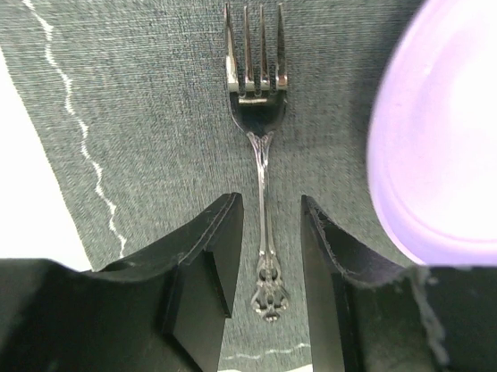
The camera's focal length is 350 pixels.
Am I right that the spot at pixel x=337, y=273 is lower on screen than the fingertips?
Yes.
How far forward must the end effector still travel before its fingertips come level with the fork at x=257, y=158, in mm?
30 mm.
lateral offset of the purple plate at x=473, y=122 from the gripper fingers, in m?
Right by 0.101 m.
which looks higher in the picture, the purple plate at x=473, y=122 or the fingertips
The purple plate at x=473, y=122.
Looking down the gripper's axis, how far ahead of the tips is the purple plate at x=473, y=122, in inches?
1.8 in.
